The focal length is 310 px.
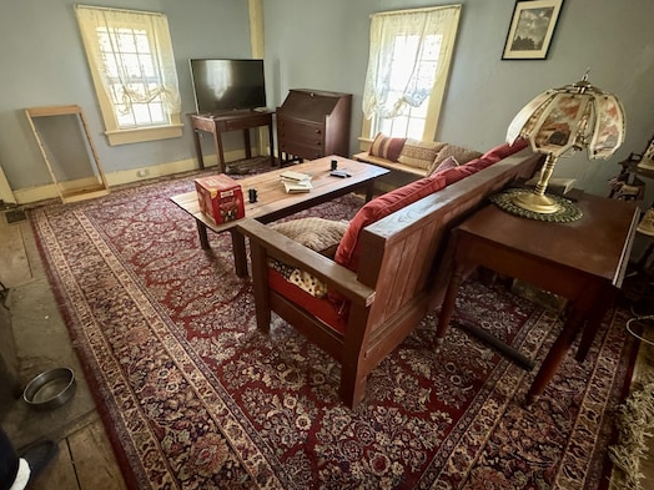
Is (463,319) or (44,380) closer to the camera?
(44,380)

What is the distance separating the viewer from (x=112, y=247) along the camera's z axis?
92.6 inches

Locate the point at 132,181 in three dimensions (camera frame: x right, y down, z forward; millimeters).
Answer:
(-2352, -770, 3595)

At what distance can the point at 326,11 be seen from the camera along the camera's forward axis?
3436 millimetres

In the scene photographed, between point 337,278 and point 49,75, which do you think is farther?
point 49,75

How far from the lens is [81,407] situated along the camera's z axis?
1.30 metres

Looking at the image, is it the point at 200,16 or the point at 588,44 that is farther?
the point at 200,16

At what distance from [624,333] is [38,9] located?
498cm

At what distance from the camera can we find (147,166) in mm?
3670

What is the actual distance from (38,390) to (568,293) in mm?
2205

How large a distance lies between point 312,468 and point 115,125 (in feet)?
12.3

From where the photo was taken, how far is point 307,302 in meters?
1.36

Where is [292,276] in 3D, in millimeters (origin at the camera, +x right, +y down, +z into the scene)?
(-160, 137, 1385)

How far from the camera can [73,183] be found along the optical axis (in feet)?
10.5

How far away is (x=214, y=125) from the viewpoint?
351 cm

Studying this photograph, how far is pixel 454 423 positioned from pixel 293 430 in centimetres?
68

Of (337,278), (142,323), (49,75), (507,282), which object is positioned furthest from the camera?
(49,75)

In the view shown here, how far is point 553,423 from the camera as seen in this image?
1.40m

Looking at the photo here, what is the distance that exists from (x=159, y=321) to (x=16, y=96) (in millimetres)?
2750

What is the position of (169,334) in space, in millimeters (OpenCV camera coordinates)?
(-871, 490, 1660)

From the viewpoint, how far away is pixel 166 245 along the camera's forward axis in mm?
2415

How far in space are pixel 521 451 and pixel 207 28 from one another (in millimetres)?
4666

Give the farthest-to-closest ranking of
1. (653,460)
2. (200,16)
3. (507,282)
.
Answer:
(200,16), (507,282), (653,460)
